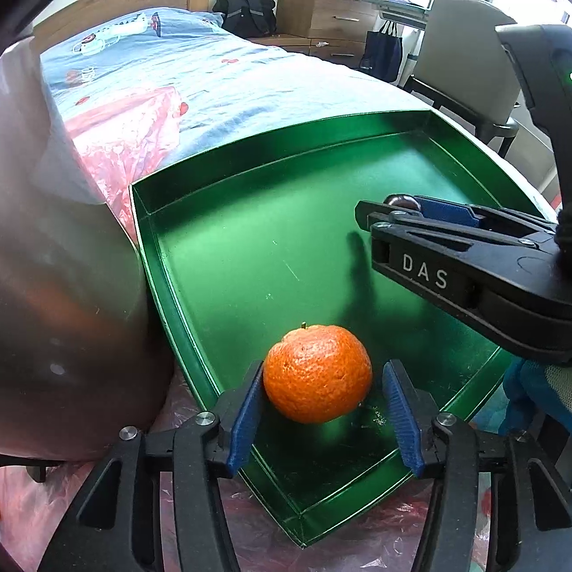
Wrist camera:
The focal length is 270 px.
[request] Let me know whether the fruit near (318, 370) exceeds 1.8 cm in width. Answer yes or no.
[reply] Yes
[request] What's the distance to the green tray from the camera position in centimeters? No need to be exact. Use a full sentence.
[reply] Along the camera's viewing axis, the green tray is 16 cm out.
